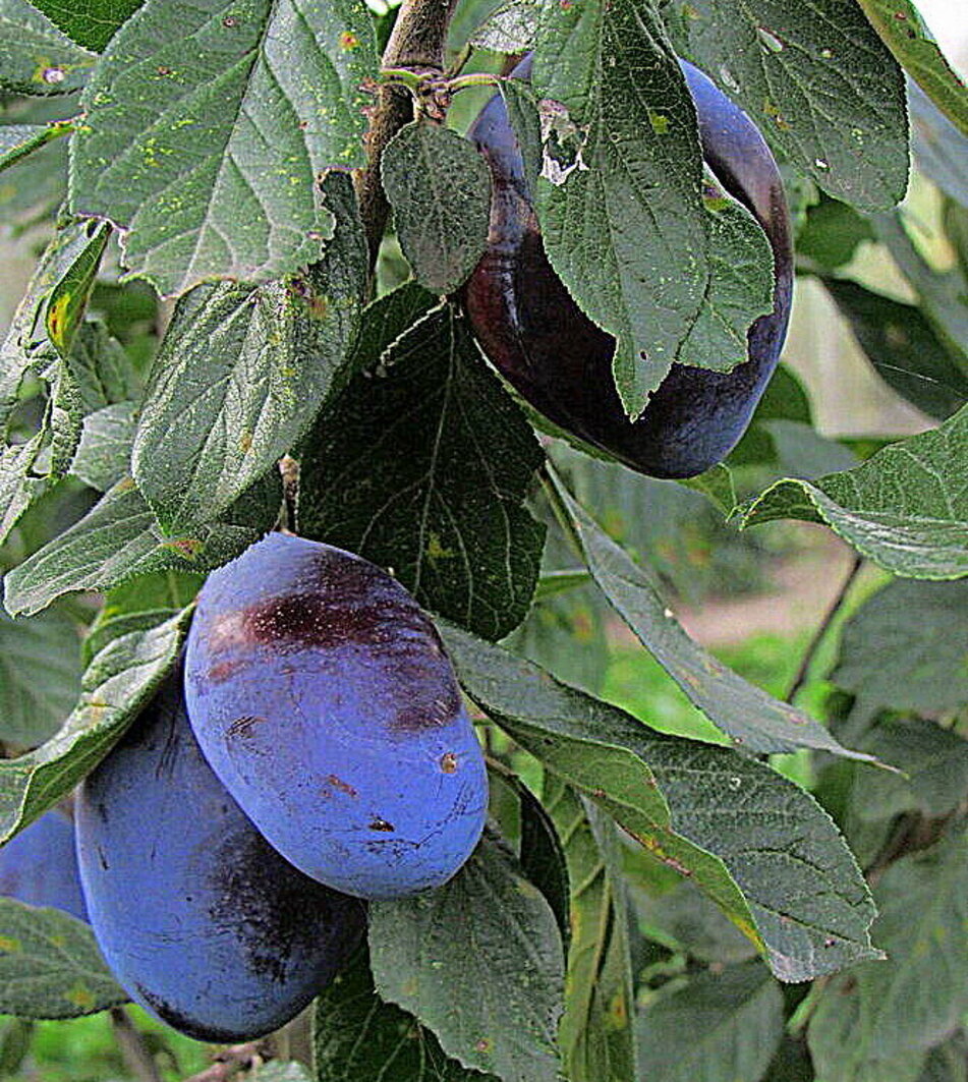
Q1. Along the viewing direction, how far away is the green leaf seen at [690, 809] in centimeters?
A1. 29.0 centimeters.

Q2. Teleop here, how wide is the dark purple plum seen at [584, 349] so I can set the jaws in centimeters?
A2. 4.0 centimeters.

Q3. Please tell me how long the green leaf seen at [690, 809] is. (Unit: centimeters)
A3. 7.0 centimeters.

